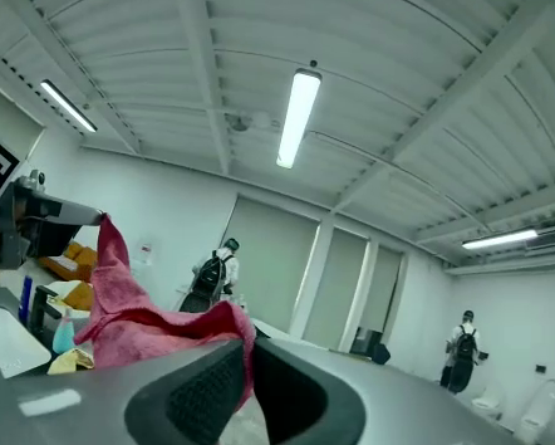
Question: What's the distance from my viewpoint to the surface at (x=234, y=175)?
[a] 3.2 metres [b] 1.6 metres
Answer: a

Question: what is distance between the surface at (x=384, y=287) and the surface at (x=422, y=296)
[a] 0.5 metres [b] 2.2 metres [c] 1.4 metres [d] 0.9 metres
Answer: d

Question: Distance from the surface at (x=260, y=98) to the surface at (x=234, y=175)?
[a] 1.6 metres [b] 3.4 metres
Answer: a

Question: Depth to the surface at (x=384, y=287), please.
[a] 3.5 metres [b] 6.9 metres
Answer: a

